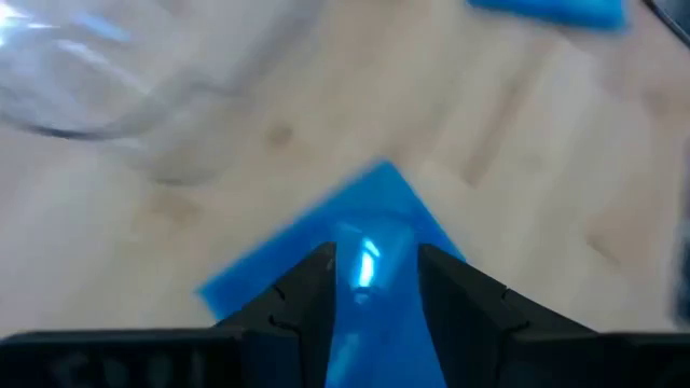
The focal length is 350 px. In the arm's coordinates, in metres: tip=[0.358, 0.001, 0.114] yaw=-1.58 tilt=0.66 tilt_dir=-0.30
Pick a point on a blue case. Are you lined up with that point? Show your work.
Blue case: pixel (371, 216)
Going straight down, the gripper lands at: (325, 277)
Offset right in the picture ≈ 0.030 m
Offset up in the picture ≈ 0.040 m
Picture right, in the arm's axes = (cos(yaw), sin(yaw)) = (cos(-1.58), sin(-1.58)) = (-0.009, -1.000)
Picture up, in the arm's axes = (-sin(yaw), cos(yaw)) = (1.000, -0.009)
Move = offset right * picture right + offset up * picture up = 0.030 * (-0.009, -1.000) + 0.040 * (1.000, -0.009) = (0.040, -0.030) m
New position = tip + move = (0.358, 0.001) + (0.040, -0.030) = (0.398, -0.029) m
Length of the move = sqrt(0.040^2 + (-0.030)^2) = 0.050 m
Lined up (within 0.02 m)? 0.050 >= 0.02, so no
